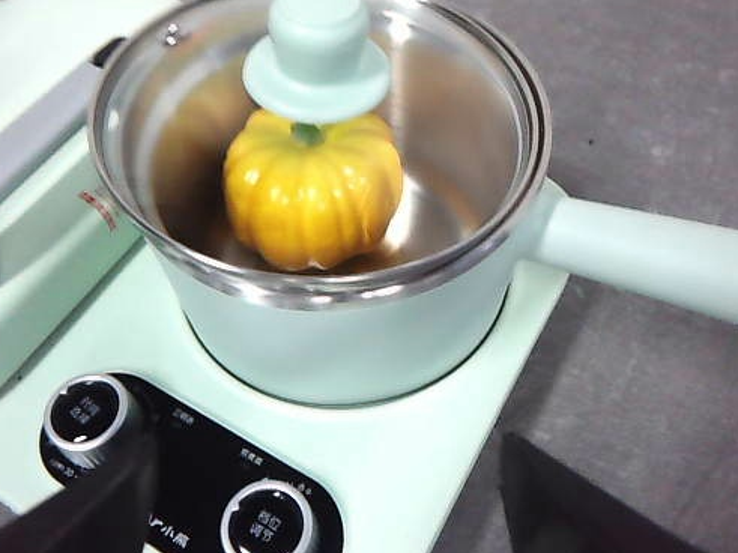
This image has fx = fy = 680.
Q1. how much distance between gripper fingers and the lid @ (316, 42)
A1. 13.5 centimeters, roughly.

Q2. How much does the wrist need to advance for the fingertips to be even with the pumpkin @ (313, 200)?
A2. Looks like 16.9 centimeters.

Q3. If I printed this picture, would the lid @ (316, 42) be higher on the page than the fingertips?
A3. Yes.

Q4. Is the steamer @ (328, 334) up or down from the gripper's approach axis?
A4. It's down.

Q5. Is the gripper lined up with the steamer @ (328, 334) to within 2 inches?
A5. Yes.

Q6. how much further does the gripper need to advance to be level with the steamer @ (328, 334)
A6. Approx. 10.1 centimeters.

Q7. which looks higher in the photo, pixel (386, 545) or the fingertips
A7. The fingertips are higher in the photo.

